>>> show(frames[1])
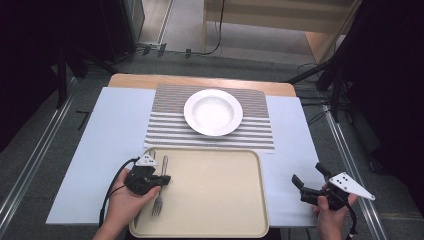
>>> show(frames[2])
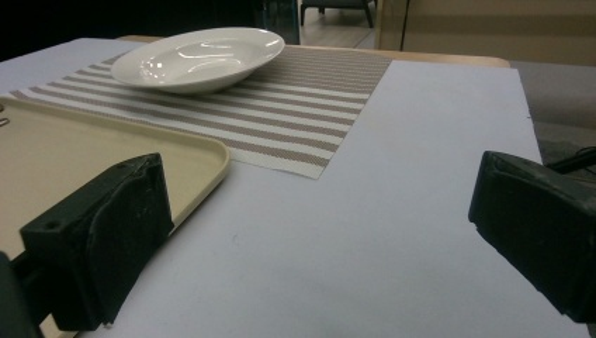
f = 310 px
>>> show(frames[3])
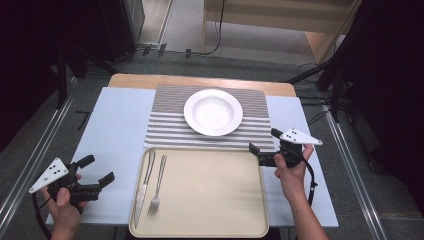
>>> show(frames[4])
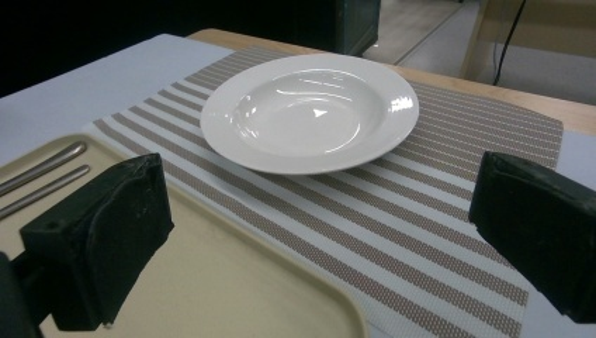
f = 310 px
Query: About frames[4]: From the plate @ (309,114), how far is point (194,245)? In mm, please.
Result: approx. 185 millimeters
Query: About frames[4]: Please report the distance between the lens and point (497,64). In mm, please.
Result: approx. 1407 millimeters
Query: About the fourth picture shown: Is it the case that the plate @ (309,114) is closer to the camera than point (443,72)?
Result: yep
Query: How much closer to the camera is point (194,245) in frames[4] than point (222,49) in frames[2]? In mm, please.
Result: 215 millimeters
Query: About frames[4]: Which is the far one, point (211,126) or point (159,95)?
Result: point (159,95)
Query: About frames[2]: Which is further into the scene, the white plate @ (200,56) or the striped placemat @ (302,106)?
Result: the white plate
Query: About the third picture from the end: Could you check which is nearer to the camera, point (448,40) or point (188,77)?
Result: point (188,77)
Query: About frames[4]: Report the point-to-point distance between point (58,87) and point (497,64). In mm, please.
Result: approx. 1639 millimeters
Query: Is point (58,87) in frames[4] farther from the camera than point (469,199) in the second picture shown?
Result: yep
